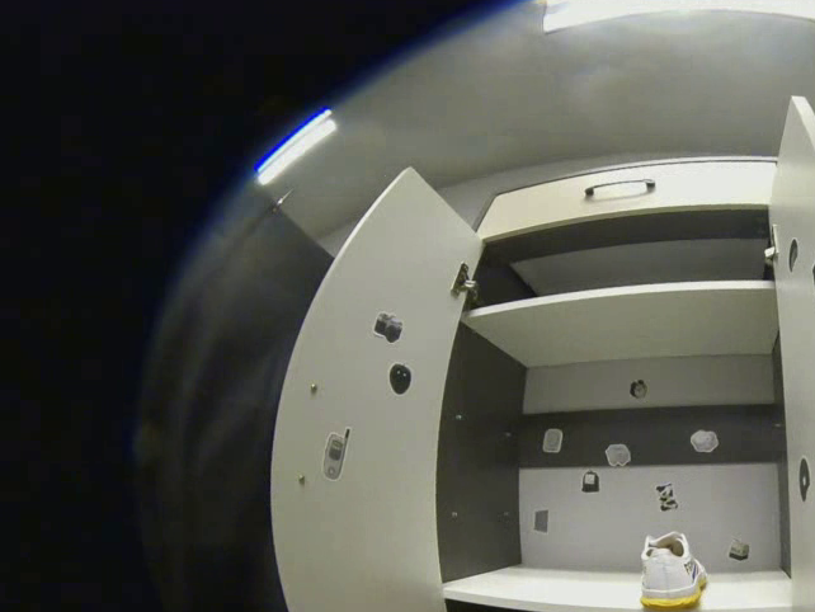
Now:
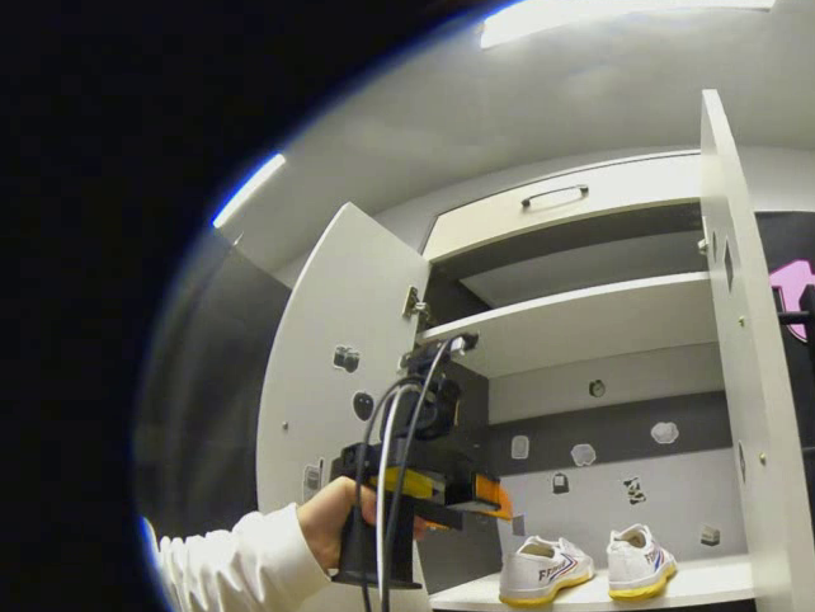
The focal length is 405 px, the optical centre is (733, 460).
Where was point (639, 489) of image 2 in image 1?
[671, 496]
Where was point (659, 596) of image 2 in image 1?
[694, 607]
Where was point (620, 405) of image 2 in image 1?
[660, 409]
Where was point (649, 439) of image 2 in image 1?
[687, 446]
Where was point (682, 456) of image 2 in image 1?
[718, 466]
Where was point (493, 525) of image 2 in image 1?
[514, 517]
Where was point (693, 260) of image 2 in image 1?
[754, 269]
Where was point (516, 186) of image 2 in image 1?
[578, 174]
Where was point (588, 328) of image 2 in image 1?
[640, 326]
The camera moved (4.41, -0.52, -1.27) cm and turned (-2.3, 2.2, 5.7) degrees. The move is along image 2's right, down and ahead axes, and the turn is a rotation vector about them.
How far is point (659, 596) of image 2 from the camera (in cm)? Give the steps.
In image 1: (694, 607)
Lens distortion: too large to triangulate
Estimated depth ≈ 46.9 cm
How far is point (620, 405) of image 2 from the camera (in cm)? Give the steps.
In image 1: (660, 409)
Lens distortion: too large to triangulate
Estimated depth ≈ 81.5 cm
